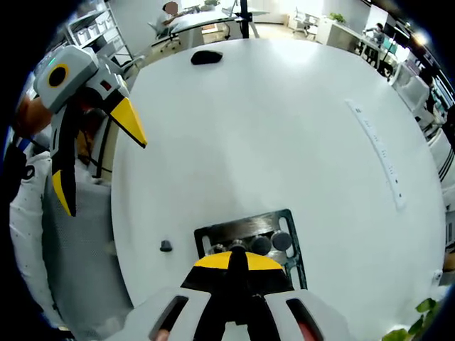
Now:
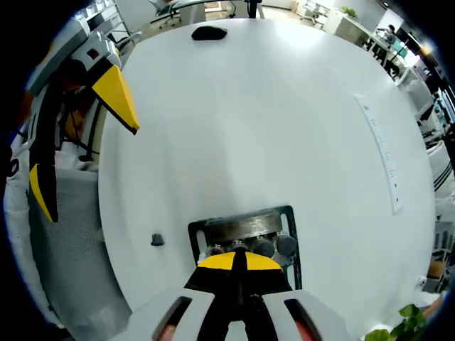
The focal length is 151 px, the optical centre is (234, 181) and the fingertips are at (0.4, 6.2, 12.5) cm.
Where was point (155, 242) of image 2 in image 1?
[164, 248]
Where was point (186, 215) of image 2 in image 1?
[191, 222]
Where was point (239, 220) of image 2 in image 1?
[239, 221]
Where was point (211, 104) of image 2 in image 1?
[211, 121]
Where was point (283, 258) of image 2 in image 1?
[282, 256]
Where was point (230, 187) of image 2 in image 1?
[232, 194]
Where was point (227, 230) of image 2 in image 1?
[227, 230]
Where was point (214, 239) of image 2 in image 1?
[216, 240]
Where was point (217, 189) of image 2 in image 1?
[220, 197]
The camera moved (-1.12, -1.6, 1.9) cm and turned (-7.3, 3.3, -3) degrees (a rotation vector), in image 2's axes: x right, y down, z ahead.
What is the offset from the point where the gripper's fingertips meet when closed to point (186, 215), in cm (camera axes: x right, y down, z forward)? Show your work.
In image 1: (191, 222)
Lens distortion: small
With the camera's turn undone = (191, 222) rotated by (7.3, -3.3, 3) degrees = (181, 200)
Shift in y = 200 - 215 = -15 px
Pixels from centre = 200 - 181 = 19 px
Depth = (focal length × move down - pixels from centre × move ahead) / shift = (151 × (-1.6) - 19 × 1.9) / (-15) = (-241.6 - 36.1) / (-15) = -277.7 / (-15) = 18.5 cm
Right of the camera ≈ -6.2 cm
Down from the camera ≈ 4.5 cm
From the fingertips = (right, down, depth) - fingertips = (-6.2, 4.5, 18.5) - (0.4, 6.2, 12.5) = (-6.6, -1.7, 6.0) cm
Would the fingertips close on that exact spot? no
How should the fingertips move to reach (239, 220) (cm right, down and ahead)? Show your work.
In image 1: (239, 221)
Lens distortion: small
With the camera's turn undone = (239, 221) rotated by (7.3, -3.3, 3) degrees = (229, 201)
Shift in y = 201 - 220 = -19 px
Pixels from centre = 201 - 181 = 20 px
Depth = (focal length × move down - pixels from centre × move ahead) / shift = (151 × (-1.6) - 20 × 1.9) / (-19) = (-241.6 - 38) / (-19) = -279.6 / (-19) = 14.7 cm
Right of the camera = (x - centre x) × depth / focal length = (239 - 234) × 14.7 / 151 = 0.5 cm
Down from the camera = (y - centre y) × depth / focal length = (220 - 181) × 14.7 / 151 = 3.8 cm
From the fingertips = (right, down, depth) - fingertips = (0.5, 3.8, 14.7) - (0.4, 6.2, 12.5) = (0.1, -2.4, 2.2) cm
Would the fingertips close on that exact spot? no
